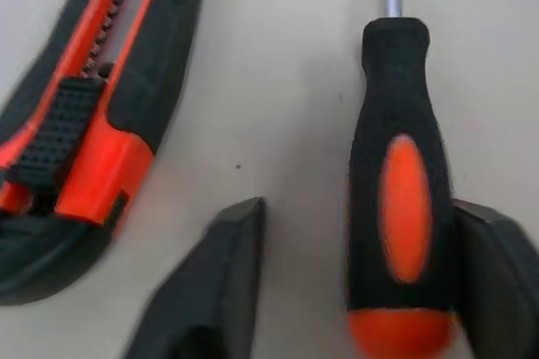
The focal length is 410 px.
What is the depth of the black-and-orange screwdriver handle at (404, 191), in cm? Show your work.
Actual span ≈ 2.2 cm
Edge pixels: (349, 191), (450, 191)
Apparent span = 450 − 349 = 101 px
Depth = focal length × actual span ÷ apparent span = 410 × 2.2 ÷ 101 = 8.9 cm
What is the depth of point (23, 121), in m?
0.097
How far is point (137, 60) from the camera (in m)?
0.105
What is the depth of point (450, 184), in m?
0.089
